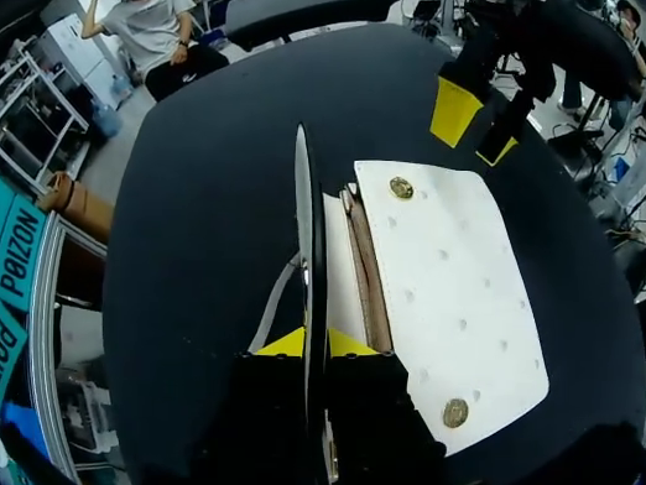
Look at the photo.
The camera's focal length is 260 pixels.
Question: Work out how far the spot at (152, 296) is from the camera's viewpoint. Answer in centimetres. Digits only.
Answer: 27.0

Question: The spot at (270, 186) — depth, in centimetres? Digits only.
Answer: 30.2

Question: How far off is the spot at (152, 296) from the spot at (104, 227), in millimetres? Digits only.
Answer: 765

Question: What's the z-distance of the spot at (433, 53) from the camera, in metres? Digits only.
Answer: 0.382

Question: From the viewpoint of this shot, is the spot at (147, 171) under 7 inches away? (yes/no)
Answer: No.

